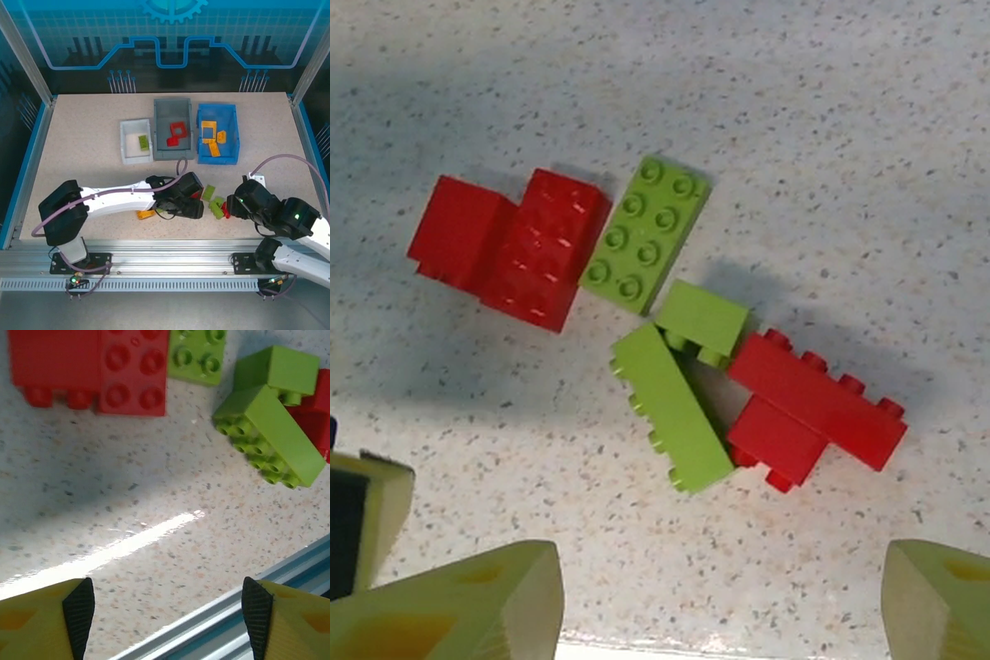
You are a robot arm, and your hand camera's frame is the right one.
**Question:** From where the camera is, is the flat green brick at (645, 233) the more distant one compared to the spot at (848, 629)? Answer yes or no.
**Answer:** Yes.

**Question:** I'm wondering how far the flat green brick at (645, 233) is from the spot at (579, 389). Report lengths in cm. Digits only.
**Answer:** 7.2

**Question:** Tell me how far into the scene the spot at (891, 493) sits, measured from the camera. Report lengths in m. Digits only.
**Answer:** 0.240

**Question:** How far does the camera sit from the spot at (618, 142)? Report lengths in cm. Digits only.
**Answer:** 29.6

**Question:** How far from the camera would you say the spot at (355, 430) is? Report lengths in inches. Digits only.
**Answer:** 12.2

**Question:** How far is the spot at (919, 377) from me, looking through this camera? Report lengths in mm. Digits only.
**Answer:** 244

